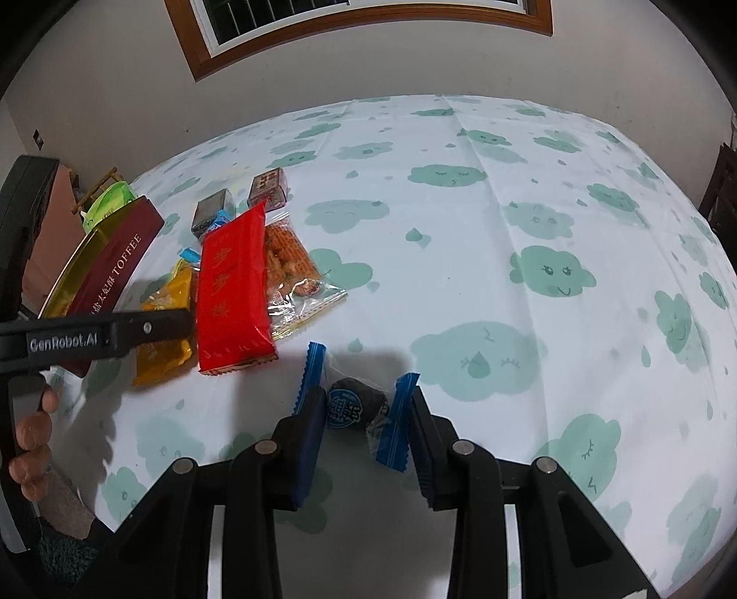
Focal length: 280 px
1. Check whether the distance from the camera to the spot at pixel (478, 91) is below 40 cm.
Nope.
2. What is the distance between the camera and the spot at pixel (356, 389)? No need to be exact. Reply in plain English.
The distance between the camera and the spot at pixel (356, 389) comes out to 11 cm.
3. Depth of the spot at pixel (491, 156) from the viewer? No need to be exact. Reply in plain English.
The camera sees the spot at pixel (491, 156) at a depth of 24 cm.
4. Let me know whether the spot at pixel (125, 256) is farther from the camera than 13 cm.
Yep.
